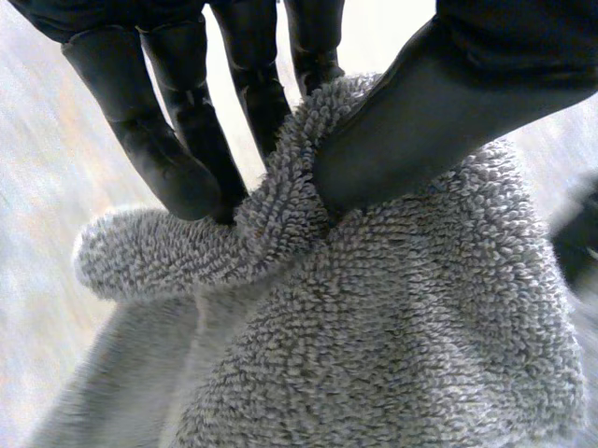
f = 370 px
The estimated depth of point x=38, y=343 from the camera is 22.3 inches.
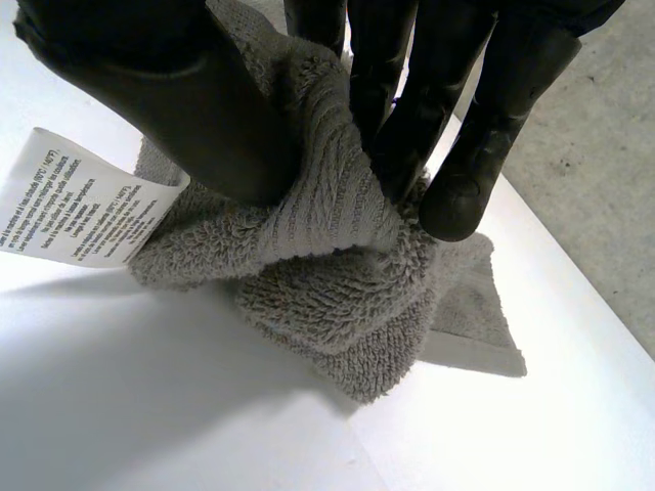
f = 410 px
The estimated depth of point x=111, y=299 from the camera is 6.5 inches.
